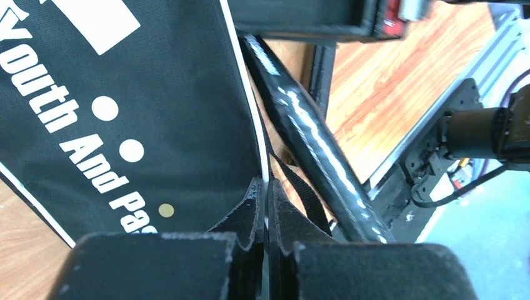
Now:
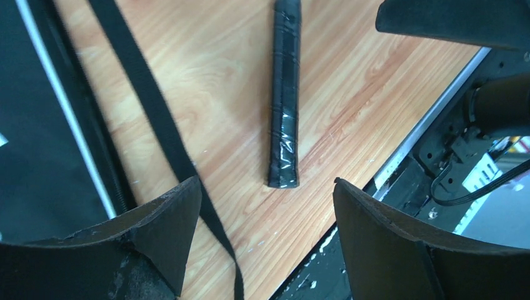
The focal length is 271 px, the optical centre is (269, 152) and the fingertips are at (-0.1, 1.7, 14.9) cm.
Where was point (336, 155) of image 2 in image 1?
[346, 150]
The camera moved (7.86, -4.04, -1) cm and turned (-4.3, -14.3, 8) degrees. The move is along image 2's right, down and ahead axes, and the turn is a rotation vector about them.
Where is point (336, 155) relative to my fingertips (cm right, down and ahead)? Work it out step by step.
Same point in image 1: (346, 150)
Lens distortion: small
Corrected for the turn = (346, 150) rotated by (4.3, 14.3, -8) degrees = (424, 111)
Parallax in x = 424 - 336 = 88 px
Pixels from centre = 424 - 269 = 155 px
Depth = (focal length * move right - pixels from centre * move ahead) / parallax = (271 * 7.86 - 155 * (-1)) / 88 = (2130.06 - (-155)) / 88 = 2285.06 / 88 = 26.0 cm
Right of the camera = (x - centre x) * depth / focal length = (336 - 269) * 26.0 / 271 = 6.4 cm
Down from the camera = (y - centre y) * depth / focal length = (155 - 152) * 26.0 / 271 = 0.3 cm
Offset = (right, down, depth) - fingertips = (6.4, 0.3, 26.0) - (-0.1, 1.7, 14.9) = (6.5, -1.4, 11.1) cm
Between the fingers? no
